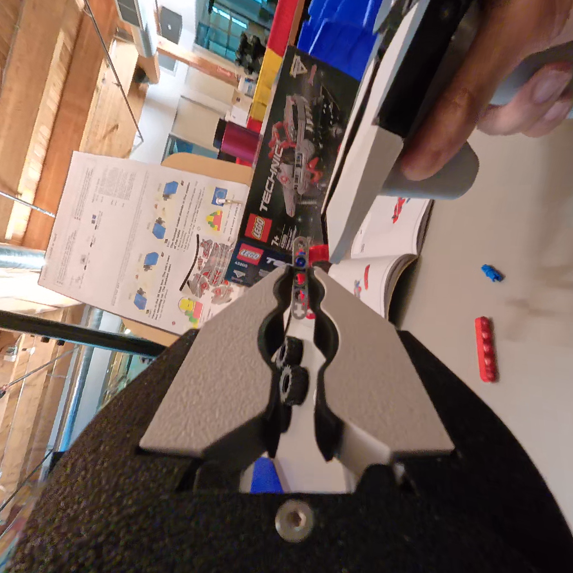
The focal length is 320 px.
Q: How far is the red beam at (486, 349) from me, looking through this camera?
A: Roughly 0.178 m from the viewpoint.
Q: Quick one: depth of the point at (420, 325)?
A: Maybe 0.244 m.
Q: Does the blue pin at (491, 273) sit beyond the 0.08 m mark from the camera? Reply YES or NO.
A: YES.
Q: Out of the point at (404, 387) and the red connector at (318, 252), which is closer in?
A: Looks like the point at (404, 387).
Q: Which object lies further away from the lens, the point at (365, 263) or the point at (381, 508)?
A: It would be the point at (365, 263).
